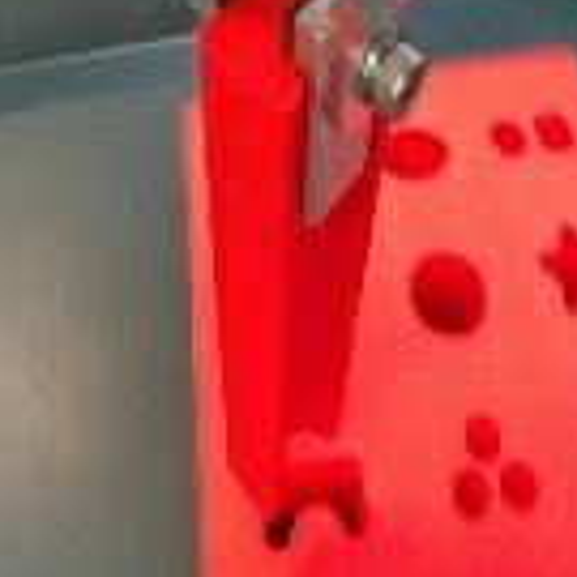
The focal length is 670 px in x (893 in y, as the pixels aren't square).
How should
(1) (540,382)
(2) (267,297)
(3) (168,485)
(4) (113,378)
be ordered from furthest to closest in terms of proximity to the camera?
(4) (113,378) → (3) (168,485) → (1) (540,382) → (2) (267,297)

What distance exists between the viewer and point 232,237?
15.1 cm

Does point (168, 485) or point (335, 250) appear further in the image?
point (168, 485)

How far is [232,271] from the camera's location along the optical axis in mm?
158

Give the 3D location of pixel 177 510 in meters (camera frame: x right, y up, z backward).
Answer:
(-0.055, -0.082, -0.324)

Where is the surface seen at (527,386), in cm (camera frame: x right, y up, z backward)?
(10.5, -3.2, -29.9)

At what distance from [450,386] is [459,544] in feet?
0.17

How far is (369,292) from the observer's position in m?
0.32

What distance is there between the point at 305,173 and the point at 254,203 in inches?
0.50

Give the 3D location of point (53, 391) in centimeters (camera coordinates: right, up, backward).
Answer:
(-12.7, -4.1, -35.2)

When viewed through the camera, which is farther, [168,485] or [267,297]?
[168,485]

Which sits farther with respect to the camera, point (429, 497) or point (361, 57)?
point (429, 497)

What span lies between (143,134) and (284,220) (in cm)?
31.4

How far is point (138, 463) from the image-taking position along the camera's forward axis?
1.098 feet

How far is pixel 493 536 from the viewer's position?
27.1 centimetres

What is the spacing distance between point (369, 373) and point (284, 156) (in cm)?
18.2

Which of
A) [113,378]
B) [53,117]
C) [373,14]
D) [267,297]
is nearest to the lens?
[373,14]

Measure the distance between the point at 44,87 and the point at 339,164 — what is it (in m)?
0.37

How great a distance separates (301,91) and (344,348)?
0.275ft

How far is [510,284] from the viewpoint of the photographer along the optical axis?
1.059 feet

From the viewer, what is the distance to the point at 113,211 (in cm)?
40.5

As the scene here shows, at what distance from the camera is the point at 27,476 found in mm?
331

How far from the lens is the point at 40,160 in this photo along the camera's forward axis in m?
0.42
